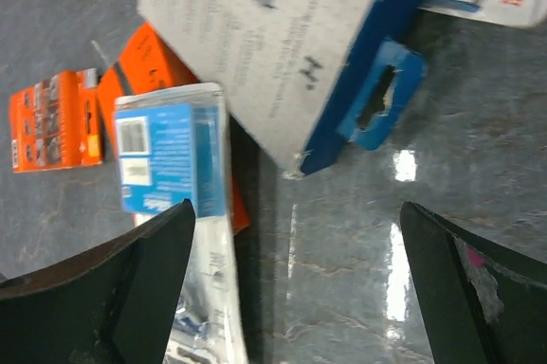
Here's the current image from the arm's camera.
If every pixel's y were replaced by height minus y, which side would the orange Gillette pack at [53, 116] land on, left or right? Left.
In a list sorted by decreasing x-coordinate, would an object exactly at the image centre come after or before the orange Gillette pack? Before.
